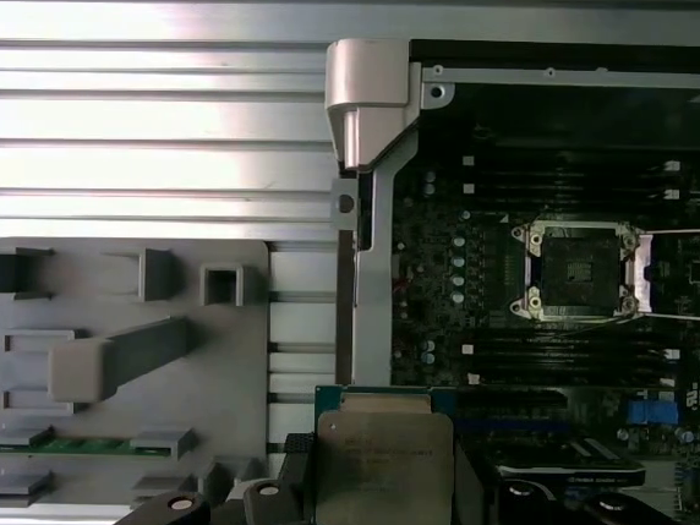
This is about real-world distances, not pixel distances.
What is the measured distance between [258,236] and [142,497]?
0.21 metres

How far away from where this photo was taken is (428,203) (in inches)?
14.23

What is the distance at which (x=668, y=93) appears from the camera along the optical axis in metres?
0.22

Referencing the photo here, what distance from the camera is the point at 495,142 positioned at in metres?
0.35

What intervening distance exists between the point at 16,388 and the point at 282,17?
35.9 centimetres

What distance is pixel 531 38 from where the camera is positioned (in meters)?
0.38

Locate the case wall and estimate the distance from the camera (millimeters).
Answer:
(370, 98), 213 millimeters

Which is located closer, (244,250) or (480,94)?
(480,94)

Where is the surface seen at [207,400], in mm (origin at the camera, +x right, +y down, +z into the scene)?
(-111, 108, 378)

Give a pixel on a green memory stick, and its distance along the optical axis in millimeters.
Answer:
(87, 444), 364 millimeters

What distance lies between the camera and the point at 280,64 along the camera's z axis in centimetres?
38.7

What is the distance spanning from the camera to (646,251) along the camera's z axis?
0.35 meters

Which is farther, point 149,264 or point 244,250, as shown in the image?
point 244,250

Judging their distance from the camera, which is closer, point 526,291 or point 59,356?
point 59,356

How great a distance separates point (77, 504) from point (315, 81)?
0.38 meters

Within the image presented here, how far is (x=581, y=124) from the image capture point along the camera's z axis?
0.29 m

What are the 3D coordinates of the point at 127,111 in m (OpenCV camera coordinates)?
(-0.178, -0.121, 0.389)

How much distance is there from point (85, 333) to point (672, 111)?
42.1cm

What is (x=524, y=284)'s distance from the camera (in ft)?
1.18
